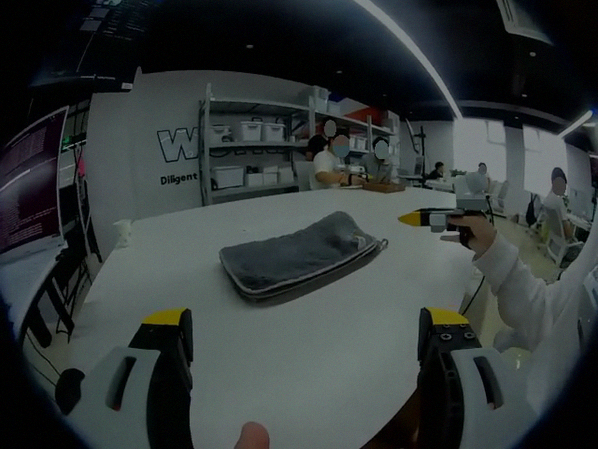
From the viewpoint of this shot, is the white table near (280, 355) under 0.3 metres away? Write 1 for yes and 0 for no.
1

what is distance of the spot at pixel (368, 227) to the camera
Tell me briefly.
The distance between the lens and the spot at pixel (368, 227) is 0.622 metres.

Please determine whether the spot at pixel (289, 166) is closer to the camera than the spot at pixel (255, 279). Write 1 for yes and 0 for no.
0

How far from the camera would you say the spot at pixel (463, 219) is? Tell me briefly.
The range from the camera to the spot at pixel (463, 219) is 0.273 metres.

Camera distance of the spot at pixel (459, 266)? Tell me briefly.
Along the camera's viewing axis, the spot at pixel (459, 266) is 0.334 metres out.

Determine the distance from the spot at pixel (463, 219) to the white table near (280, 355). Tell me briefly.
The spot at pixel (463, 219) and the white table near (280, 355) are 0.367 metres apart.

